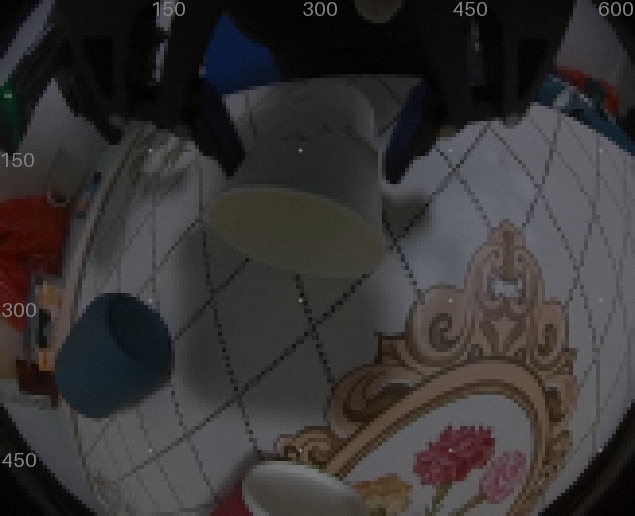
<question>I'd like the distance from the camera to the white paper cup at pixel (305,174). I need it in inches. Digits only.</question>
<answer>2.9</answer>
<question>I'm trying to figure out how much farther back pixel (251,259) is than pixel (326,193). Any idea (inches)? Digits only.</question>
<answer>3.7</answer>
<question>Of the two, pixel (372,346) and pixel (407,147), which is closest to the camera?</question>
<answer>pixel (407,147)</answer>
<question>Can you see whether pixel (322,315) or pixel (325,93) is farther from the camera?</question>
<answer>pixel (322,315)</answer>
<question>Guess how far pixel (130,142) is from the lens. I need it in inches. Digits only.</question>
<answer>10.2</answer>
